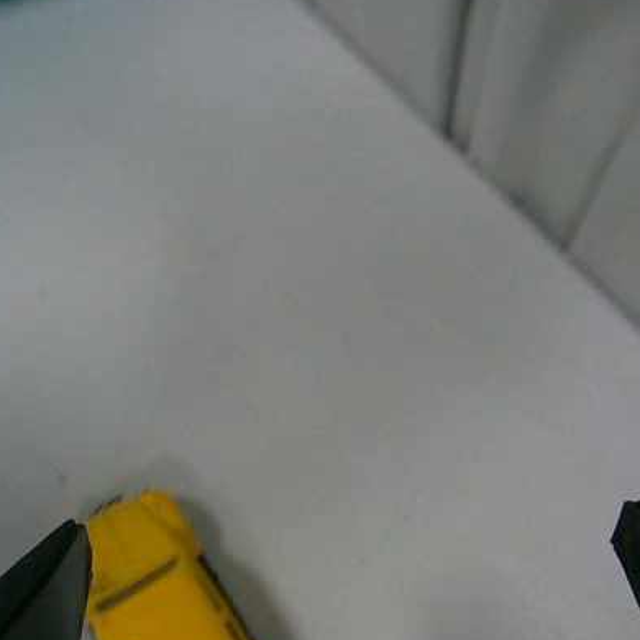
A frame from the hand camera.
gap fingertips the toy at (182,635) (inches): 4.5
